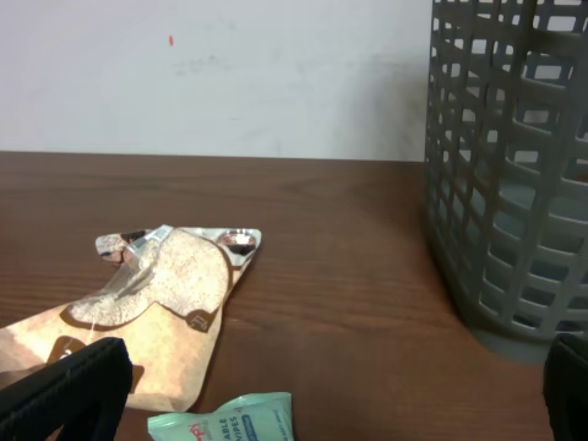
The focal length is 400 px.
Give the sideways, vertical and forward/back distances from the fingertips to the teal wipes packet at (254, 418). Use inches. No need to be exact. -> Left 1 inch, down 5 inches, forward 3 inches.
How far must I push the gripper forward so the fingertips line up with the cream snack pouch at (156, 308) (inches)? No need to be exact. -> 7 inches.
Does the cream snack pouch at (156, 308) lie left or right of the jaws? -> Left.
